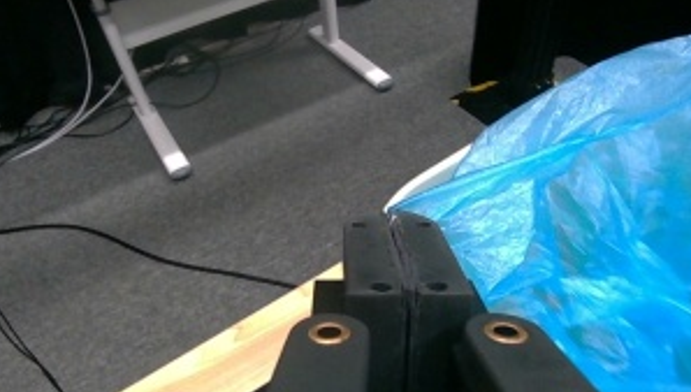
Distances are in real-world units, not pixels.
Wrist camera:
Question: What is the distance between point 611,84 and point 235,374, measured point to point? Round it.
Answer: 0.4 meters

Question: Estimate the distance from the camera to point 662,15. Round it.
Answer: 1.2 meters

Question: What's the length of the vector from point 52,344 to point 439,135? Round it.
Answer: 1.2 meters

Question: Would you say point 629,17 or point 611,84 is farther from the camera?
Answer: Point 629,17

Question: I need to know which is nearer the camera, point 235,374 or point 369,207.
Answer: Point 235,374

Question: Give the 3D distance separating point 369,207 and point 662,15. Round it.
Answer: 0.9 meters

Question: Estimate the camera's range to point 52,344. Round it.
Answer: 1.2 meters

Question: what depth is point 439,135 at
Round it.
Answer: 1.6 meters

